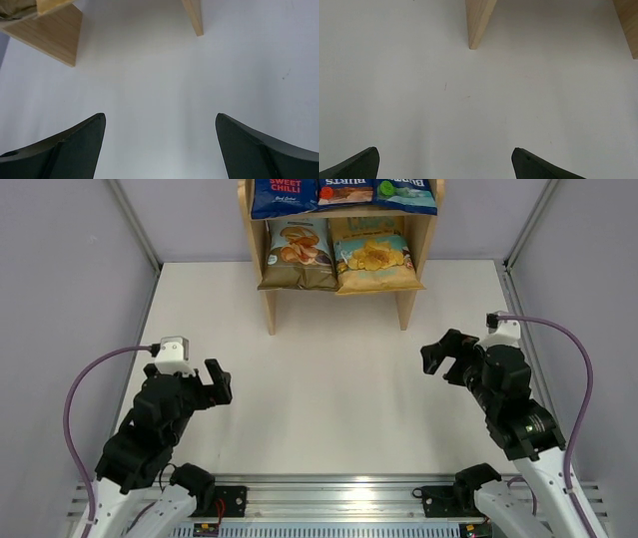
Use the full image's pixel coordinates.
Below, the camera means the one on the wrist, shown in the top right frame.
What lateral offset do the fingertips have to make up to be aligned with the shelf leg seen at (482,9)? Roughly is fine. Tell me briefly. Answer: Estimate: 5 cm to the right.
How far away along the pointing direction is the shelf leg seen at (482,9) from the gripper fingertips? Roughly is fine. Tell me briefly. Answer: The shelf leg seen at (482,9): 31 cm.
